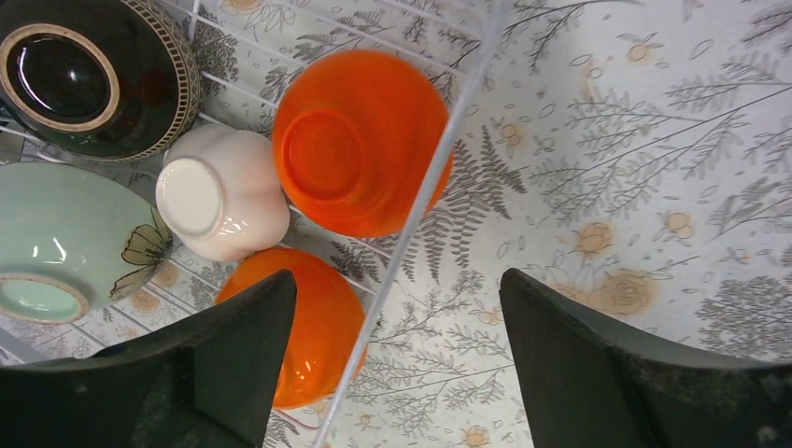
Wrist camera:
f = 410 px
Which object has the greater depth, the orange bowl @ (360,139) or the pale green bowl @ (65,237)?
The pale green bowl.
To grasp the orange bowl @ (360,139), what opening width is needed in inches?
3.5 inches.
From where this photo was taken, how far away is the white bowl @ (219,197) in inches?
9.7 inches.
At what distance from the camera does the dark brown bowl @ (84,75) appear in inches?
8.3 inches.
